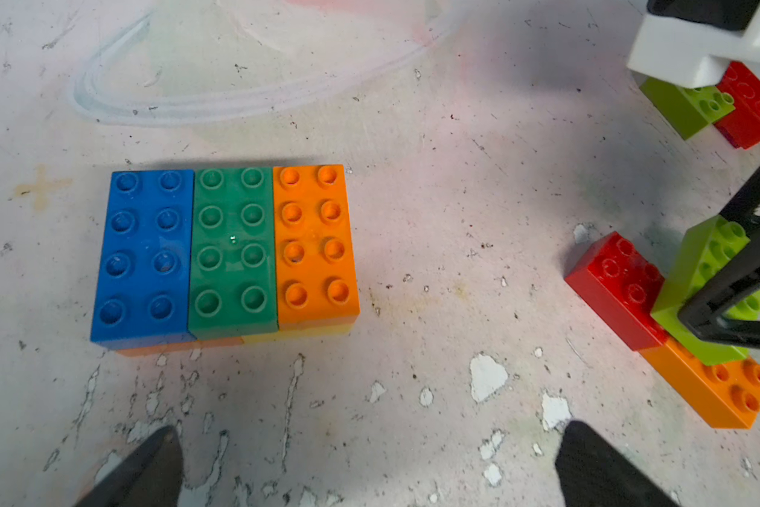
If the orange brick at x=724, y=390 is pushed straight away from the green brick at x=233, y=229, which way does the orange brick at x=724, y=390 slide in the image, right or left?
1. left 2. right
2. right
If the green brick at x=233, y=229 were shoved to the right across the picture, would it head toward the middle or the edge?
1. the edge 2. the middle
2. the middle
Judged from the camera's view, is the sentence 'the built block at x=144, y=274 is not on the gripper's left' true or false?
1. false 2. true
1. false
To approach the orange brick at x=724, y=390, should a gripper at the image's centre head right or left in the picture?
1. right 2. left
1. right
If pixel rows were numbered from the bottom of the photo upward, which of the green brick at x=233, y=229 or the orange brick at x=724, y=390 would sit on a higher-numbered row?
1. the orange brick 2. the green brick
2. the green brick
